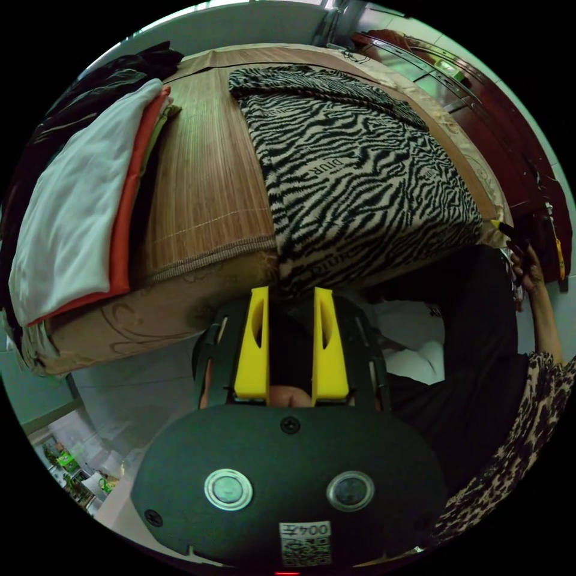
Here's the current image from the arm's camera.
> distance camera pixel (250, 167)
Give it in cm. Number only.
20
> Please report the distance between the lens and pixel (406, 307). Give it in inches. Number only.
40
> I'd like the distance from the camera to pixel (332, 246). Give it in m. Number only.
0.22
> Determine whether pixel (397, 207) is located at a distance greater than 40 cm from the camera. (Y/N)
N
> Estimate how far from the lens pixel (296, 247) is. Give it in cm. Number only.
20
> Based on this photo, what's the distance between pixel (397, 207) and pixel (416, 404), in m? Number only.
0.33
